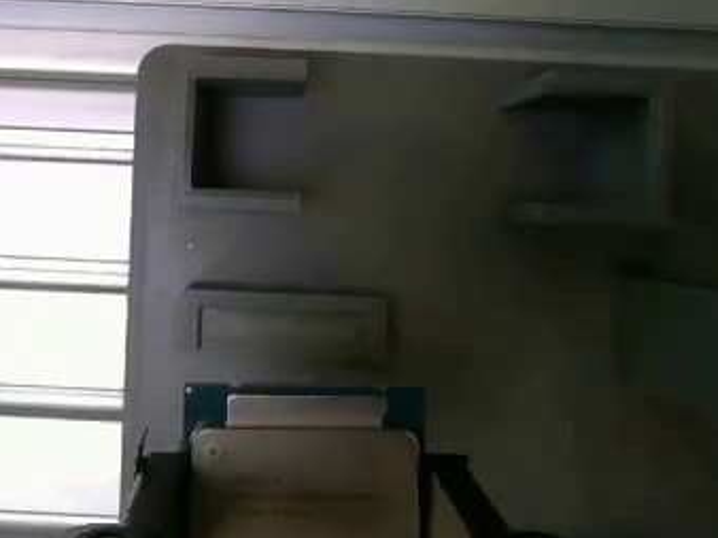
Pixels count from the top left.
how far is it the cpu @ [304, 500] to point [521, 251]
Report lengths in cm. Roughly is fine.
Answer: It comes to 13 cm.
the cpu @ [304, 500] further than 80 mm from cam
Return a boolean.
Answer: true
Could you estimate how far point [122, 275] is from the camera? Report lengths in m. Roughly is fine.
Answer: Somewhere near 0.25 m.
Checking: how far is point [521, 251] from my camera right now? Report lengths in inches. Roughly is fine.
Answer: Somewhere near 10 in.
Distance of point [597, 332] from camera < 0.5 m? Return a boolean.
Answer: true
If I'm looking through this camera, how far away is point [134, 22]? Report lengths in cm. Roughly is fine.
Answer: The camera is 24 cm from point [134, 22].
